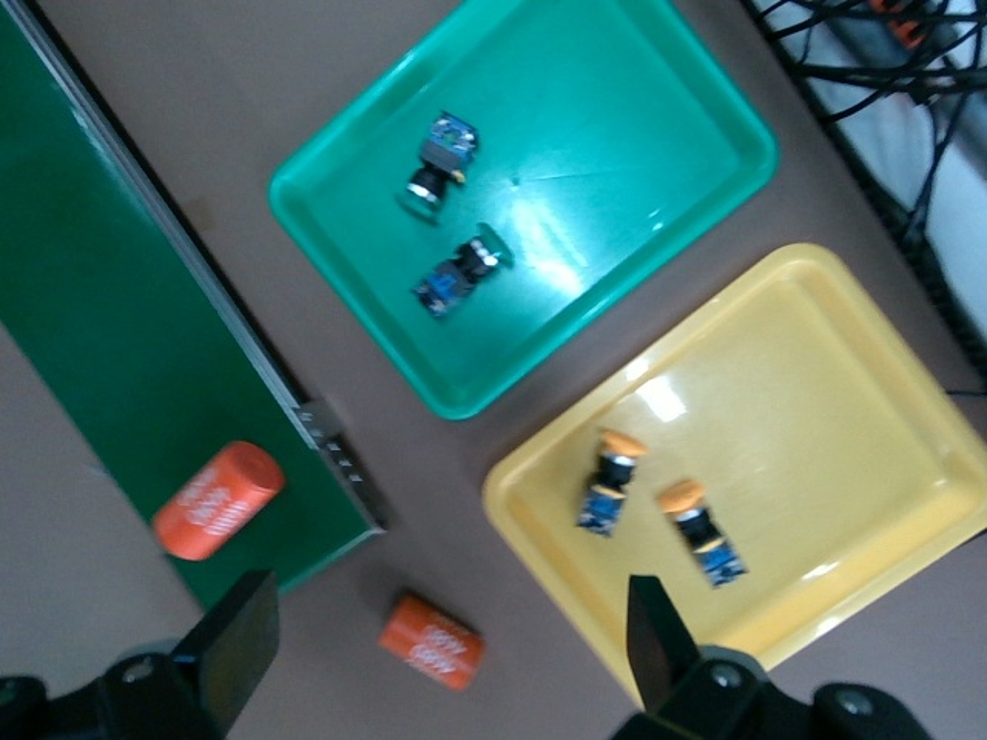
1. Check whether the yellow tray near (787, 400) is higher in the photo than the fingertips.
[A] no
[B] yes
B
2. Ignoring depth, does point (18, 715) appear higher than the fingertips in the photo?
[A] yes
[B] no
B
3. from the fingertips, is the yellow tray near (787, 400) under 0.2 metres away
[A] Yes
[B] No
B
